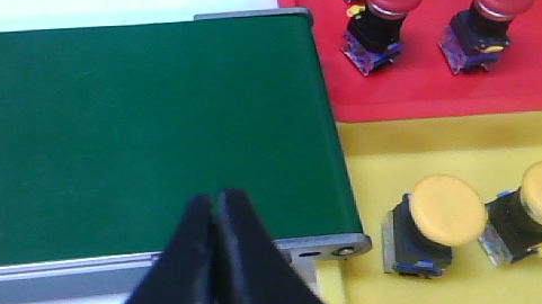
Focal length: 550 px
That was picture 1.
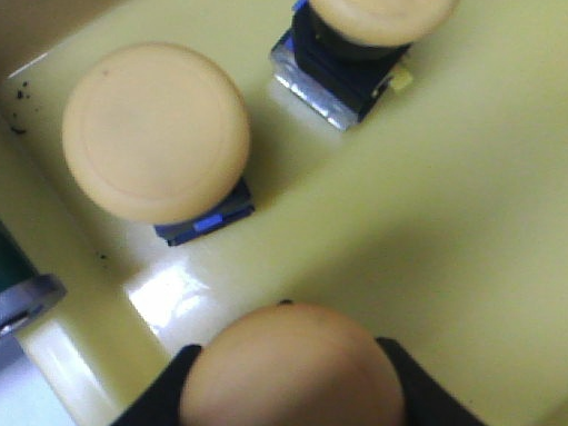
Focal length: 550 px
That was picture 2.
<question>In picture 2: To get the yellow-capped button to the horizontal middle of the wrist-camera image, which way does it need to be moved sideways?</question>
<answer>right</answer>
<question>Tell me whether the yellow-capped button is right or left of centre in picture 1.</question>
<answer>right</answer>
